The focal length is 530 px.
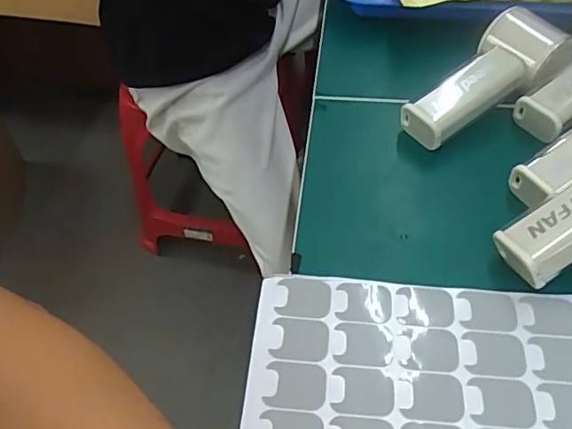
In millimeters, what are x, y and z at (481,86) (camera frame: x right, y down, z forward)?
(154, -100, 397)

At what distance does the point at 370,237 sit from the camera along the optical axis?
35.6cm

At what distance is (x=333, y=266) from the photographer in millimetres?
344

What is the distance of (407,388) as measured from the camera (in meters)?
0.29

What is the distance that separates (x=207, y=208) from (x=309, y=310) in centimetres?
117.2

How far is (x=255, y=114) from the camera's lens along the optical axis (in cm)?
81.6

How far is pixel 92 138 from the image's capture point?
145.4cm

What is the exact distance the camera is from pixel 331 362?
30.5cm

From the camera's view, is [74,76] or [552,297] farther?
[74,76]

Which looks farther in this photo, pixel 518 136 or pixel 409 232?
pixel 518 136

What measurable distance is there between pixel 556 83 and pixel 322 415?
305 millimetres

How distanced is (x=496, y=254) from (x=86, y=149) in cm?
133.5

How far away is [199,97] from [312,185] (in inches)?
17.61

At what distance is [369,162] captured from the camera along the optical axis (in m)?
0.40

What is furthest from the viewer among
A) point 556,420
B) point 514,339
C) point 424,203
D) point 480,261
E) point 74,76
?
point 74,76

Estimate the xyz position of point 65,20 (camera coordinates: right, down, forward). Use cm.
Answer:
(-48.5, -42.8, 115.4)

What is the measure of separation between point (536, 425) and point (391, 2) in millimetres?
378

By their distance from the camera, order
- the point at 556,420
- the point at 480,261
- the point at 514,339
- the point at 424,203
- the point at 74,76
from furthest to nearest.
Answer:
1. the point at 74,76
2. the point at 424,203
3. the point at 480,261
4. the point at 514,339
5. the point at 556,420

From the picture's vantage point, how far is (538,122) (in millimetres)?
393

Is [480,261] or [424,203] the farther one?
[424,203]

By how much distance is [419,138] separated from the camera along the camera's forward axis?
39.9 cm

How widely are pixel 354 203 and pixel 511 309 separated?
125 millimetres

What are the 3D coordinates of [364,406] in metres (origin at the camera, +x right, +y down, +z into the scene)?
(0.042, 0.102, 0.289)
